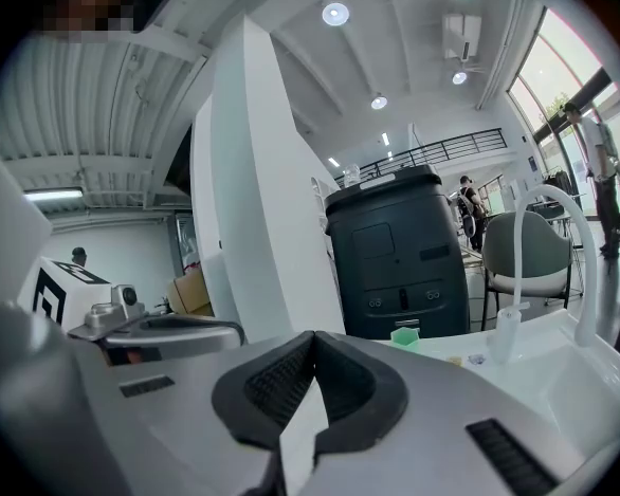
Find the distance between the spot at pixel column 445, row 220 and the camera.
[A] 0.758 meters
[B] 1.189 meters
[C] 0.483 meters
C
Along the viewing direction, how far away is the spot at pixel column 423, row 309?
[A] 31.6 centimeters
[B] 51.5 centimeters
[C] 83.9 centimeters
B
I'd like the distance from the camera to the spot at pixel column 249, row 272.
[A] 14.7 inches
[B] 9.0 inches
A
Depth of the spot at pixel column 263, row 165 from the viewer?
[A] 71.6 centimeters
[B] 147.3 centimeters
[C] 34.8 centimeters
C
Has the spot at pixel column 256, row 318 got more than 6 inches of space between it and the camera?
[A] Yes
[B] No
A
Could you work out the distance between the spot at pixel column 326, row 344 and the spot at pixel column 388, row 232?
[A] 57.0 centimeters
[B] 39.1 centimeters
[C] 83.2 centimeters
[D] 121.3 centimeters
A
